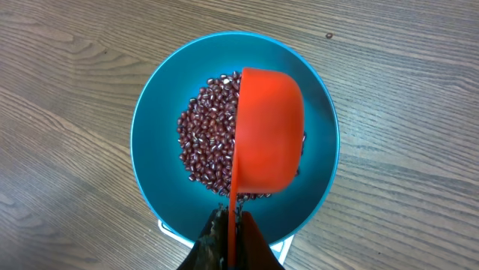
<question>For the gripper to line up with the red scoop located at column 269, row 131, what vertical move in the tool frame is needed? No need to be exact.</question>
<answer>Up by 3 centimetres.</answer>
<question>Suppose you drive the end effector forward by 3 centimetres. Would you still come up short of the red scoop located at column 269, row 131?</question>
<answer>No.</answer>
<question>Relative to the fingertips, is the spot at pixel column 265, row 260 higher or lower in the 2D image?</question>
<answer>Lower.</answer>
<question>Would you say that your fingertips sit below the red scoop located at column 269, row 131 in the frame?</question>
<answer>Yes.</answer>
